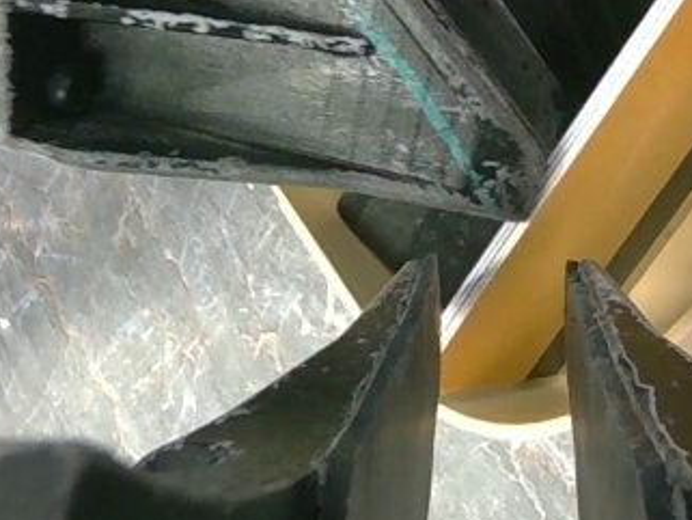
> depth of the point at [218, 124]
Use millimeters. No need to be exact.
150
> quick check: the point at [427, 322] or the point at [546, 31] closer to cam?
point at [427, 322]
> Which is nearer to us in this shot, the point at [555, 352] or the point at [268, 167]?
point at [268, 167]
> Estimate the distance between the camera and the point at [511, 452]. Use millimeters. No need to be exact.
218
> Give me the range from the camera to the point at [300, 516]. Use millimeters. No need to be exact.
56
